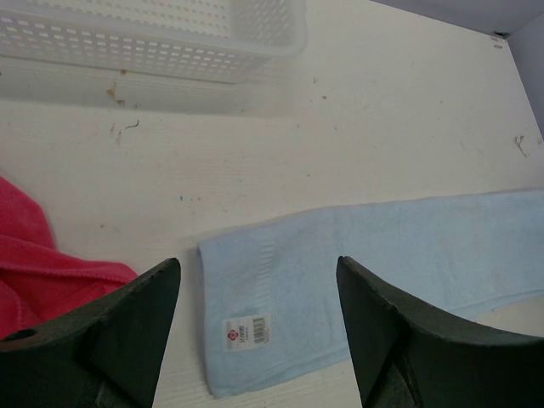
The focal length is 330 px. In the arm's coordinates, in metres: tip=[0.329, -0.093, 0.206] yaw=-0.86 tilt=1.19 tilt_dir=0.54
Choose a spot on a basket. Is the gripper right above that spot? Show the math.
Basket: at (212, 40)
Going straight down, the gripper lands at: (190, 289)
Error right in the picture ≈ -0.013 m (measured parallel to the ground, though from here the point appears right of the landing spot)
Error up in the picture ≈ 0.201 m
Picture right, in the arm's axes = (cos(yaw), sin(yaw)) = (cos(-0.86), sin(-0.86)) = (0.652, -0.758)
Picture up, in the arm's axes = (-sin(yaw), cos(yaw)) = (0.758, 0.652)
Move = error right × picture right + error up × picture up = -0.013 × (0.652, -0.758) + 0.201 × (0.758, 0.652) = (0.144, 0.141) m
New position = tip + move = (0.329, -0.093) + (0.144, 0.141) = (0.473, 0.048) m
Distance to move = √(0.144² + 0.141²) = 0.202 m
Lined up (within 0.02 m)? 0.202 ≥ 0.02, so no
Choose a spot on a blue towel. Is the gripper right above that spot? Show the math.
Blue towel: at (465, 254)
Going straight down, the gripper lands at: (190, 289)
Error right in the picture ≈ 0.397 m
Error up in the picture ≈ 0.059 m
Picture right, in the arm's axes = (cos(yaw), sin(yaw)) = (cos(-0.86), sin(-0.86)) = (0.652, -0.758)
Picture up, in the arm's axes = (-sin(yaw), cos(yaw)) = (0.758, 0.652)
Move = error right × picture right + error up × picture up = 0.397 × (0.652, -0.758) + 0.059 × (0.758, 0.652) = (0.304, -0.262) m
New position = tip + move = (0.329, -0.093) + (0.304, -0.262) = (0.633, -0.355) m
Distance to move = √(0.304² + (-0.262)²) = 0.401 m
Lined up (within 0.02 m)? 0.401 ≥ 0.02, so no
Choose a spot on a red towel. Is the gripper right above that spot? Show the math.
Red towel: at (46, 282)
Going straight down, the gripper lands at: (190, 289)
Error right in the picture ≈ -0.114 m
Error up in the picture ≈ -0.001 m
Picture right, in the arm's axes = (cos(yaw), sin(yaw)) = (cos(-0.86), sin(-0.86)) = (0.652, -0.758)
Picture up, in the arm's axes = (-sin(yaw), cos(yaw)) = (0.758, 0.652)
Move = error right × picture right + error up × picture up = -0.114 × (0.652, -0.758) + (-0.001) × (0.758, 0.652) = (-0.075, 0.086) m
New position = tip + move = (0.329, -0.093) + (-0.075, 0.086) = (0.254, -0.007) m
Distance to move = √((-0.075)² + 0.086²) = 0.114 m
Lined up (within 0.02 m)? 0.114 ≥ 0.02, so no
